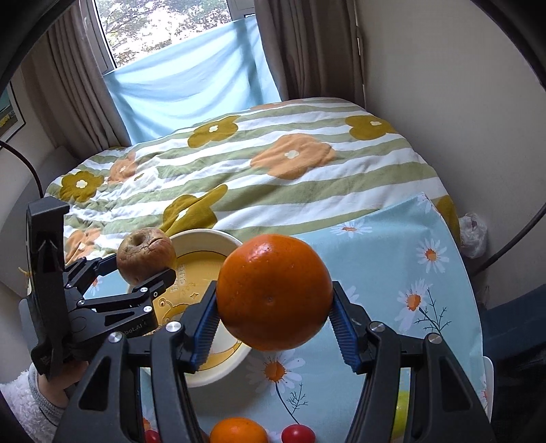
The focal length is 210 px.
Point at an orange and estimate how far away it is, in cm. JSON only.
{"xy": [273, 289], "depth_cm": 8.9}
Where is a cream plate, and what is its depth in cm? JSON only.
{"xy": [228, 351], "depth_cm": 20.0}
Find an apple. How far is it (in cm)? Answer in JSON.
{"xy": [146, 251], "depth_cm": 17.9}
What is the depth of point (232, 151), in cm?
77.5
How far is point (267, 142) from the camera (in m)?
0.771
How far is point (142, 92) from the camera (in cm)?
98.1
